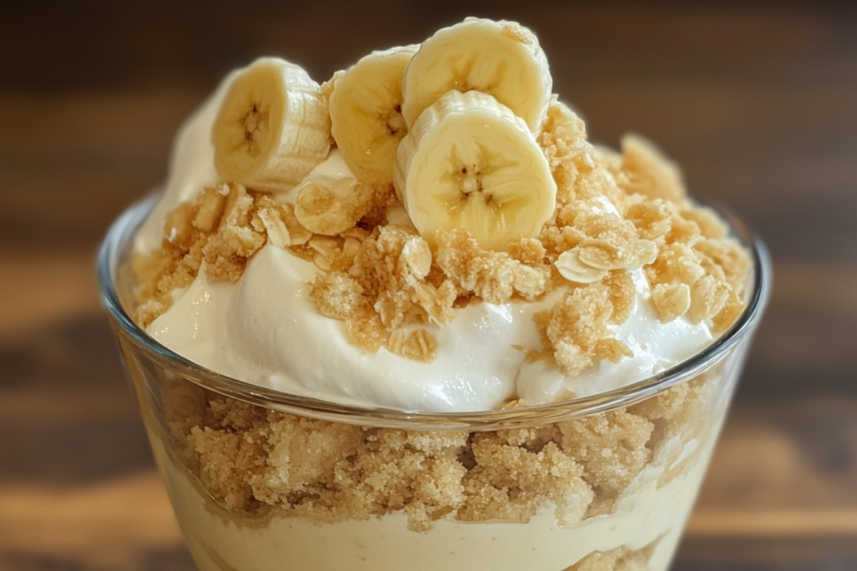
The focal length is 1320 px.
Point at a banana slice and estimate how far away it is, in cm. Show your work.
Position in the image: (475, 171)
Endpoints: (411, 128), (547, 219)
Size in the image = √((547 - 411)² + (219 - 128)²) = 164 px
Physical size ≈ 3.0 cm
Depth = focal length × physical size / size in the image = 1320 × 3.0 / 164 = 24.1 cm
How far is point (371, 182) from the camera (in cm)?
25.7
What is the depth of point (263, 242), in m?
0.251
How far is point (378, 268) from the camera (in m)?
0.239
